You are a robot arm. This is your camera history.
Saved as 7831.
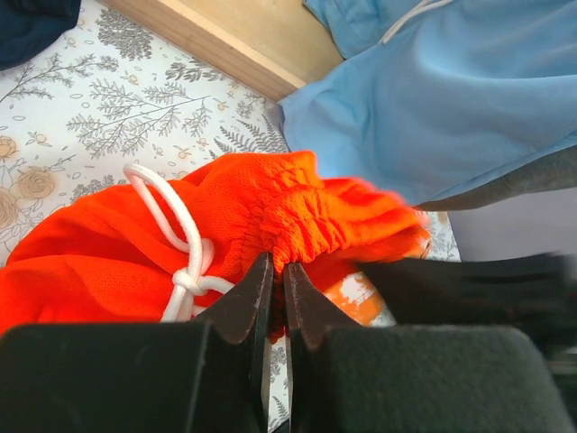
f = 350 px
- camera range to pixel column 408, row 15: 18.6 in.
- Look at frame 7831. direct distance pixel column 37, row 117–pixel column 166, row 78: 5.7 in.
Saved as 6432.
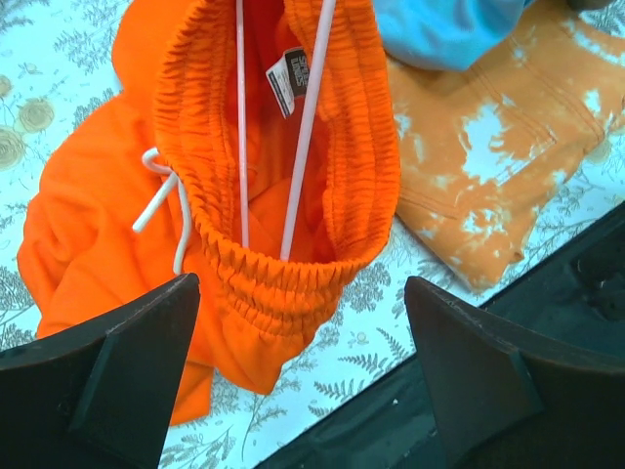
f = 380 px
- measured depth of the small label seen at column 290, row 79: 9.9 in.
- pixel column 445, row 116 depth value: 13.6 in.
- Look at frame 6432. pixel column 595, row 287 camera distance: 14.5 in.
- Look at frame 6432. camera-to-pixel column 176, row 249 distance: 11.3 in.
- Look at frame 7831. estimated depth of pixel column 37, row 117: 12.8 in.
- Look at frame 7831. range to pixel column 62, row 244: 7.9 in.
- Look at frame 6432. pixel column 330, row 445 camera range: 12.6 in.
